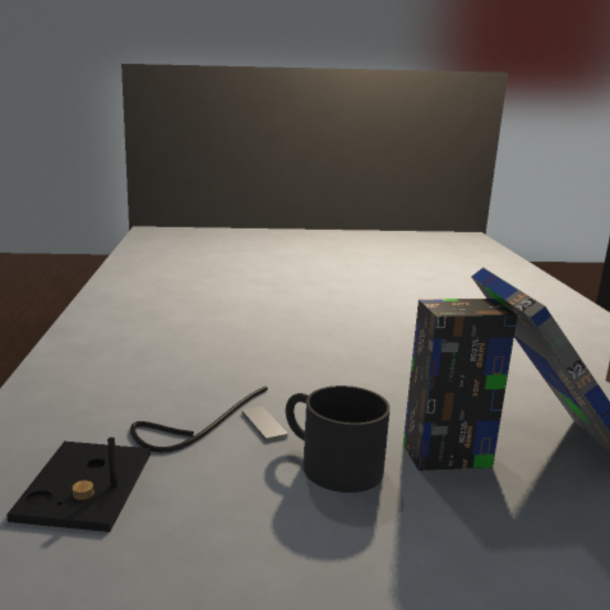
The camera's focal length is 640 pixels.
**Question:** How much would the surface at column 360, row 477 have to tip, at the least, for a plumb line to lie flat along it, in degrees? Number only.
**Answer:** 0

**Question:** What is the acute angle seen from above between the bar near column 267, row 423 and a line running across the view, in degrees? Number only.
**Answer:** 62

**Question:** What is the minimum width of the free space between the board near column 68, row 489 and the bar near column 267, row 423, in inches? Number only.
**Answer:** 5.0

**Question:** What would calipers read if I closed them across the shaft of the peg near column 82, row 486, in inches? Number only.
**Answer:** 0.8

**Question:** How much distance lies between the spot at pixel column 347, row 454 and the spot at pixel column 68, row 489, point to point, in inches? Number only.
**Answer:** 10.8

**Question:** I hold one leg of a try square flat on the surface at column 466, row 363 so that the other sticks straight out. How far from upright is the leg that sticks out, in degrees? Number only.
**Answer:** 90

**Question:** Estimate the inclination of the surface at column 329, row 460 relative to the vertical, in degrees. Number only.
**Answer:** 0

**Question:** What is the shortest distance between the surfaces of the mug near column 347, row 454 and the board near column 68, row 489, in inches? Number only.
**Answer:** 6.0

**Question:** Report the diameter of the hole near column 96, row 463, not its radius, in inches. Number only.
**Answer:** 0.7

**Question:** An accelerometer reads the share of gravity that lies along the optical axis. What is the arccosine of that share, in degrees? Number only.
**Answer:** 71

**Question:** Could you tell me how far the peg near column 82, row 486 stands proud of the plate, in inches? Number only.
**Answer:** 0.3

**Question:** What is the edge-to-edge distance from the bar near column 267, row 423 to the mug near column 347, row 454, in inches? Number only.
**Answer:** 0.9

